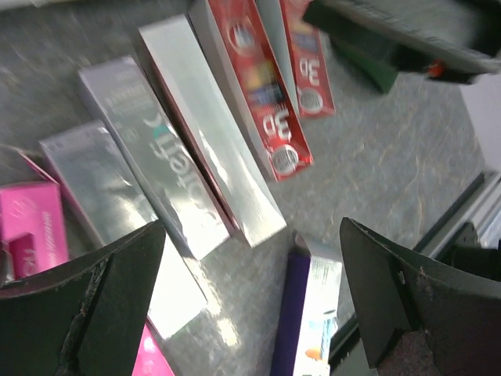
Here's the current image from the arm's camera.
**How far across, left or right, is the red toothpaste box seen at (228, 27) from the jaws?**
My estimate is 0.023 m left.

**Should the jaws be shifted right to match up with the silver toothpaste box seen at (192, 90)? Reply YES or NO.**
NO

**Would the hand remain short of the red toothpaste box seen at (228, 27) following a 0.11 m forward move along its axis? Reply YES or NO.**
YES

